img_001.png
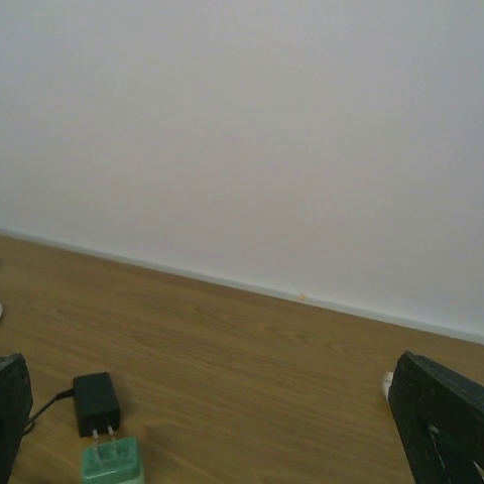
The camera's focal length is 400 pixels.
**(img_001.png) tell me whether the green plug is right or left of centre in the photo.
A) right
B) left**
B

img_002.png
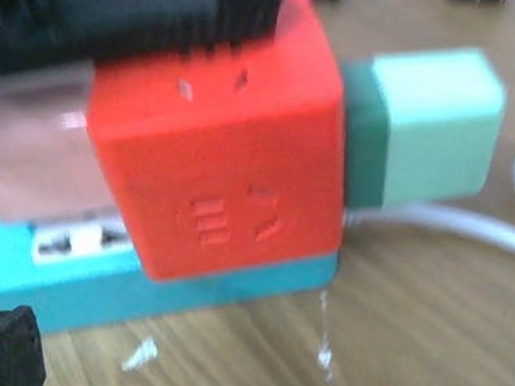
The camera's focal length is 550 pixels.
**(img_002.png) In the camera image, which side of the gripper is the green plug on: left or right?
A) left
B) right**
B

